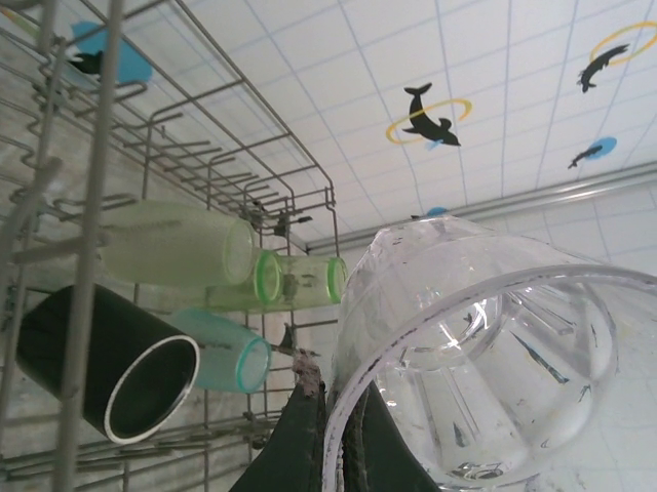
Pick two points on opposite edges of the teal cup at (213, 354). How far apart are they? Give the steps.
True span ≈ 6.7 cm
Edge pixels: (203, 387), (226, 319)
Apparent span = √((226 − 203)² + (387 − 319)²) = 72 px
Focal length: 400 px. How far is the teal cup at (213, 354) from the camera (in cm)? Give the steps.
Distance = focal length × true span / apparent span = 400 × 6.7 / 72 = 37.2 cm
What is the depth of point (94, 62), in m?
0.44
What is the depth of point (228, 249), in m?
0.34
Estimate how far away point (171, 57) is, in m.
0.45
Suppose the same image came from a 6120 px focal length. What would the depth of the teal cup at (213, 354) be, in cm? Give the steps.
Distance = focal length × true span / apparent span = 6120 × 6.7 / 72 = 569.5 cm
